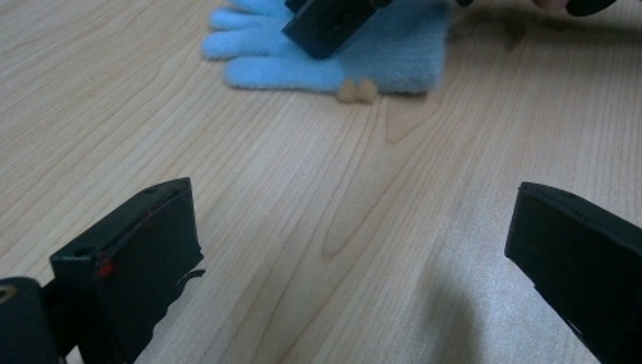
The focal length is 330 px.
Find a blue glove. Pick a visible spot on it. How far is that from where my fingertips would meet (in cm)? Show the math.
Where the fingertips would meet: at (349, 204), depth ≈ 11.4 cm
Blue glove: at (388, 58), depth ≈ 15.2 cm
Forward = object depth - fingertip depth = 15.2 - 11.4 = 3.8 cm
Right of the fingertips ≈ 2.2 cm
Down from the fingertips ≈ -6.5 cm
Total distance = √(forward² + right² + down²) = √(3.8² + 2.2² + (-6.5)²) = 7.8 cm
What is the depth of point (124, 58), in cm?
18.5
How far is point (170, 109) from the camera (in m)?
0.16
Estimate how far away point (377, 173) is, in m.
0.14
